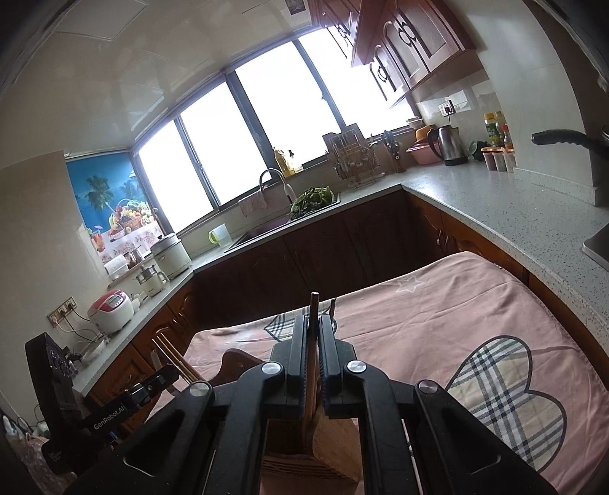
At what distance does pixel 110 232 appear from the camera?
4.884ft

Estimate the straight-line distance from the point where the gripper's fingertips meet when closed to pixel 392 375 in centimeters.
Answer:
24.0

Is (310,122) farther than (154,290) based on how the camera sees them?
Yes

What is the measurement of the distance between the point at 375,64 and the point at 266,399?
177.5 centimetres

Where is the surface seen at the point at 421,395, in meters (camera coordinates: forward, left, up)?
(0.060, -0.036, -0.043)

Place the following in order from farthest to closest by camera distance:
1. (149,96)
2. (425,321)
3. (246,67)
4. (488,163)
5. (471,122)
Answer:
(246,67) → (149,96) → (471,122) → (488,163) → (425,321)

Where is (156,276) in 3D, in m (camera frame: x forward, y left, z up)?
(1.405, 1.082, -0.106)

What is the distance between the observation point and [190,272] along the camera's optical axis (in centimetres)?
152.3

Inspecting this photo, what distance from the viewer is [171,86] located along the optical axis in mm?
1333

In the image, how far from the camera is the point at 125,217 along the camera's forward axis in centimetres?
169.8

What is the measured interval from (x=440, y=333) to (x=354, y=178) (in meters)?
1.382

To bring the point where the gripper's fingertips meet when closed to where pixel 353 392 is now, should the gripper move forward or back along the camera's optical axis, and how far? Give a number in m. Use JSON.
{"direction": "back", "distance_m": 0.057}

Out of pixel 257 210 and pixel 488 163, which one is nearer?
pixel 488 163

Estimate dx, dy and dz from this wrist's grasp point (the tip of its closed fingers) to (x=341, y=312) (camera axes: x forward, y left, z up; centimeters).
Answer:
(35.7, -6.8, -7.3)

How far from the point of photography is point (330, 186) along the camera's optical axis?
5.522 feet

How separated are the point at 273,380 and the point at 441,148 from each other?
4.643ft

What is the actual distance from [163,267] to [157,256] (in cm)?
10.1

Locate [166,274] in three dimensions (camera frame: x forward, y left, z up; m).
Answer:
(1.527, 1.071, -0.101)

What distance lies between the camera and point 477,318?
29.1 centimetres

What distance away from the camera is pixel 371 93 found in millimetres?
1533

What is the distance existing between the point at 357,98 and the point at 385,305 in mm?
1857

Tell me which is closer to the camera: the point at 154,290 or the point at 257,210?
the point at 154,290

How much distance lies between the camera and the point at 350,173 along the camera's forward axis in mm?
1487

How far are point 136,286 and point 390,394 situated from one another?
192.5 cm

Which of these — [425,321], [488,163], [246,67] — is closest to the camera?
[425,321]

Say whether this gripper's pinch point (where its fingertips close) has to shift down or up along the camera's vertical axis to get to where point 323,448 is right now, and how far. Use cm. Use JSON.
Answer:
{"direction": "down", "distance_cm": 10.8}

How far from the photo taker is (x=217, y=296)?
155.8cm
